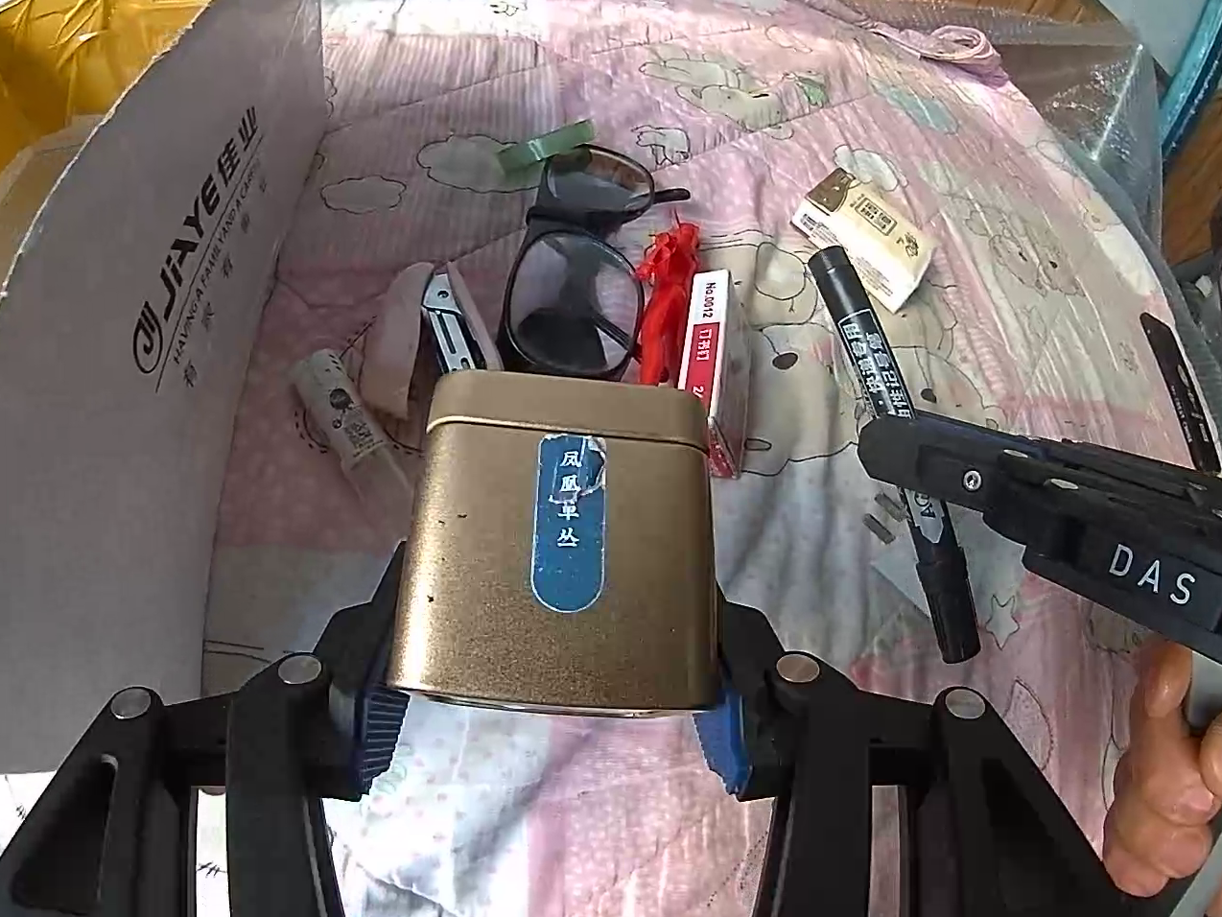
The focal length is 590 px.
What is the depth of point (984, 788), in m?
0.046
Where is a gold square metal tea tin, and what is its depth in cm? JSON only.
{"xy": [560, 542], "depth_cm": 8.0}
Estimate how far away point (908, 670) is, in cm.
18.0
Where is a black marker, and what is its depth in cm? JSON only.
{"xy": [939, 559], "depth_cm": 13.8}
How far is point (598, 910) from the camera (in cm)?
13.1
